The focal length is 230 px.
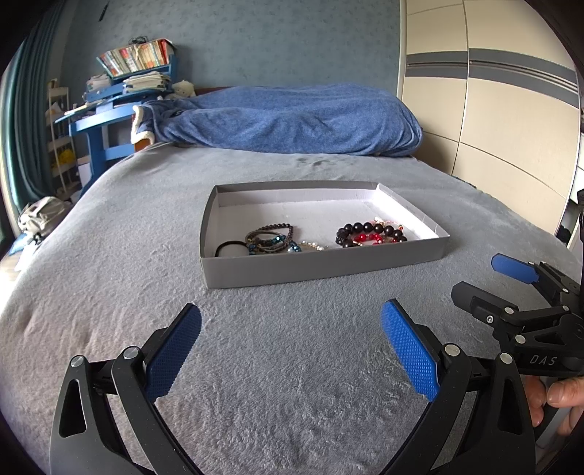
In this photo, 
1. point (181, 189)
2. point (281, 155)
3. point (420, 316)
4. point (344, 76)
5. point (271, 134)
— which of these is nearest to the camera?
point (420, 316)

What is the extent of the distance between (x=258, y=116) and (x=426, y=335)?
1.019 meters

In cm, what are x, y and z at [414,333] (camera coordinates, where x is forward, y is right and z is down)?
(7.8, 5.0, 3.7)

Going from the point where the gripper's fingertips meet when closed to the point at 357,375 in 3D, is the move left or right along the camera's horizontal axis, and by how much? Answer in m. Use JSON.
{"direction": "right", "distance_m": 0.046}

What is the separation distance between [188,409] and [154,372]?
0.073 metres

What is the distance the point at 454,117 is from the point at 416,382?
1.802 metres

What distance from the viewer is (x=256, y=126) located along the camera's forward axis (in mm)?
871

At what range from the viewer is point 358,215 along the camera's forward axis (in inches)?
13.61

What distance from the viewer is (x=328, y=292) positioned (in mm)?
202

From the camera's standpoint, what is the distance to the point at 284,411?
0.109 meters

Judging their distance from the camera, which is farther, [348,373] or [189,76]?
[189,76]

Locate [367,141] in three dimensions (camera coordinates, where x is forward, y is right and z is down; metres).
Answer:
(0.901, 0.336, -0.452)

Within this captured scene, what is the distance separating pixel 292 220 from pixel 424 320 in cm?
21.7

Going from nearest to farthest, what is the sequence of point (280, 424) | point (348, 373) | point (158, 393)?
point (158, 393) < point (280, 424) < point (348, 373)

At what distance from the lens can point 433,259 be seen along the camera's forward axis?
0.830ft

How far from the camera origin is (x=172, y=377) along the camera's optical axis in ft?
0.227

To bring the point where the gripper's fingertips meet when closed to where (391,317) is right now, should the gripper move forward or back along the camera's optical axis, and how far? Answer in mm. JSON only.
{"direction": "back", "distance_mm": 30}

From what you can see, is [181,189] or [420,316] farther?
[181,189]

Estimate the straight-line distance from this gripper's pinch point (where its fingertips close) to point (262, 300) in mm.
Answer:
67

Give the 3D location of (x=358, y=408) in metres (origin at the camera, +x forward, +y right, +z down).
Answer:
(0.110, 0.042, 0.106)

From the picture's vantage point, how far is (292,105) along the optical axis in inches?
38.69

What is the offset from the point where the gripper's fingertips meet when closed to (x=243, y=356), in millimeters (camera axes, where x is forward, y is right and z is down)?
(11, -34, 46)

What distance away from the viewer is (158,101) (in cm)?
80.5

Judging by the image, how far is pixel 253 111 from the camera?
0.891m

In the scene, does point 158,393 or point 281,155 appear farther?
point 281,155

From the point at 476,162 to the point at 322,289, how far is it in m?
1.546

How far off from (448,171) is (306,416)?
1768 millimetres
